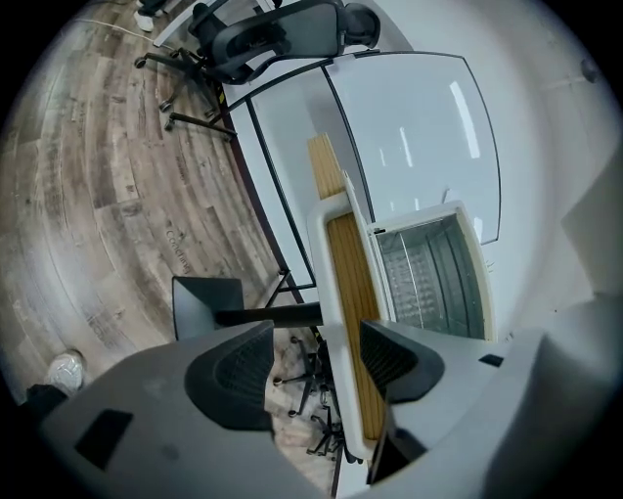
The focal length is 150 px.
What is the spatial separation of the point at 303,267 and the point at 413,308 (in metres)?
0.933

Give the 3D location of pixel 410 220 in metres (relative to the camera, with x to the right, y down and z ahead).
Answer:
(0.223, -0.066, 0.294)

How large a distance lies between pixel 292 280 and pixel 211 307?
2.585ft

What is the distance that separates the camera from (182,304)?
445 mm

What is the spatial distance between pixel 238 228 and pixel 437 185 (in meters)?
1.172

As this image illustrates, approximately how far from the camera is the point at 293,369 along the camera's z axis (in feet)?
3.363

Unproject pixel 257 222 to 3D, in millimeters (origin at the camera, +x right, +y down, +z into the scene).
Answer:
(-417, -209, 1099)

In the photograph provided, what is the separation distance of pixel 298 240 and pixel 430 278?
2.176 feet

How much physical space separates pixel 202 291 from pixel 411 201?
1073 millimetres

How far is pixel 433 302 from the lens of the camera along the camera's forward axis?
402 millimetres

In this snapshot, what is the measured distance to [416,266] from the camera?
45.8 cm

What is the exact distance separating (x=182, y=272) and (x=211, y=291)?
0.155 m

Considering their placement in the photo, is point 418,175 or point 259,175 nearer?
point 418,175

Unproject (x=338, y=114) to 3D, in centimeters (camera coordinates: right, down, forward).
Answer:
(17.1, -86.0, 73.9)

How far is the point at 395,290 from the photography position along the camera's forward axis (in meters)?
0.474

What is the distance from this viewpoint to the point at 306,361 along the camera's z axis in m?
1.209

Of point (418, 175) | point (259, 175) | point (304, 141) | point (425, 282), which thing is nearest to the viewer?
point (425, 282)

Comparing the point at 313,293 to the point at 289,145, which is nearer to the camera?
the point at 289,145

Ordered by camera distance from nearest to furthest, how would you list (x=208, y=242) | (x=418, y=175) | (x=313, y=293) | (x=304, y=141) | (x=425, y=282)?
(x=425, y=282), (x=418, y=175), (x=208, y=242), (x=304, y=141), (x=313, y=293)

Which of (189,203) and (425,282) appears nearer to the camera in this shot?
(425,282)

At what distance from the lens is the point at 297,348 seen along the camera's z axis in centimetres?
117.4

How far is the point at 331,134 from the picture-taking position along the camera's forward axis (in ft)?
2.661

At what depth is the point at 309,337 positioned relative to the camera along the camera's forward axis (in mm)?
1406
